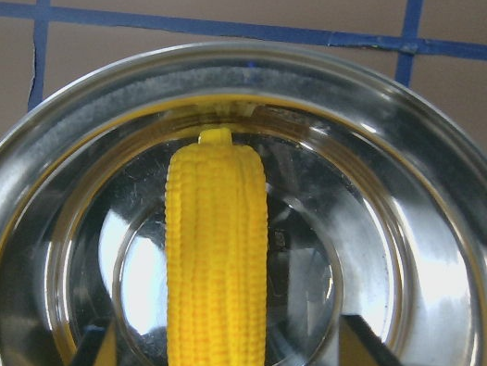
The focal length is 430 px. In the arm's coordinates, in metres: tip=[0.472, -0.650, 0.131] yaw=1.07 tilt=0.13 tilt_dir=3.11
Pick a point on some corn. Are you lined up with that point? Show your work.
Corn: at (216, 195)
Where the gripper would land: (224, 304)
Offset right in the image ≈ -0.003 m
Offset up in the image ≈ 0.051 m
Image right, in the arm's axes = (cos(yaw), sin(yaw)) = (cos(1.07), sin(1.07)) = (0.480, 0.877)
Image up, in the arm's axes = (-sin(yaw), cos(yaw)) = (-0.877, 0.480)
Move = offset right * image right + offset up * image up = -0.003 * (0.480, 0.877) + 0.051 * (-0.877, 0.480) = (-0.046, 0.022) m
Target = tip + move = (0.472, -0.650) + (-0.046, 0.022) = (0.426, -0.628) m
Distance to move = sqrt((-0.046)^2 + 0.022^2) = 0.051 m
Lined up (within 0.02 m)? 0.051 >= 0.02, so no
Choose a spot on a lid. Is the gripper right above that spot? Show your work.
Lid: at (52, 247)
Where the gripper would land: (224, 304)
Offset right in the image ≈ -0.088 m
Offset up in the image ≈ 0.025 m
Image right, in the arm's axes = (cos(yaw), sin(yaw)) = (cos(1.07), sin(1.07)) = (0.480, 0.877)
Image up, in the arm's axes = (-sin(yaw), cos(yaw)) = (-0.877, 0.480)
Move = offset right * image right + offset up * image up = -0.088 * (0.480, 0.877) + 0.025 * (-0.877, 0.480) = (-0.064, -0.065) m
Target = tip + move = (0.472, -0.650) + (-0.064, -0.065) = (0.408, -0.715) m
Distance to move = sqrt((-0.064)^2 + (-0.065)^2) = 0.091 m
Lined up (within 0.02 m)? 0.091 >= 0.02, so no
